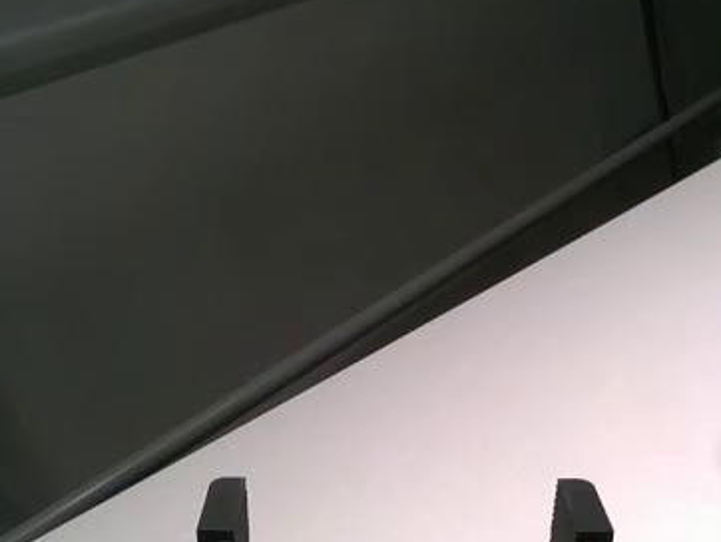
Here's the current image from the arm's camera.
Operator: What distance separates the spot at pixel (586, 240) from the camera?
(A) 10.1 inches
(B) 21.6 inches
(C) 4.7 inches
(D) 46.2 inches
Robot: B
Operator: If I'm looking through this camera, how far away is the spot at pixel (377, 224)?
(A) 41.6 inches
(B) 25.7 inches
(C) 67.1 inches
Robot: A
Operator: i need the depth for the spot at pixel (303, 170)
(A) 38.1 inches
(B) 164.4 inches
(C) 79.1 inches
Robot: A
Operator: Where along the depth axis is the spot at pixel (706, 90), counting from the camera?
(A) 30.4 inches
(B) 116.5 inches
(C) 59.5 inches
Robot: C
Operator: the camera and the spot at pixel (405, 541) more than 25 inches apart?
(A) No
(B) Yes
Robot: A
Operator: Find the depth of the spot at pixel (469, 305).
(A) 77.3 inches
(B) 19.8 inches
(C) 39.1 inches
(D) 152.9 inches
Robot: B
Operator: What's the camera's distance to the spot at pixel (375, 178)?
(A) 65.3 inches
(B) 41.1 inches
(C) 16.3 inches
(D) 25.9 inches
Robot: B
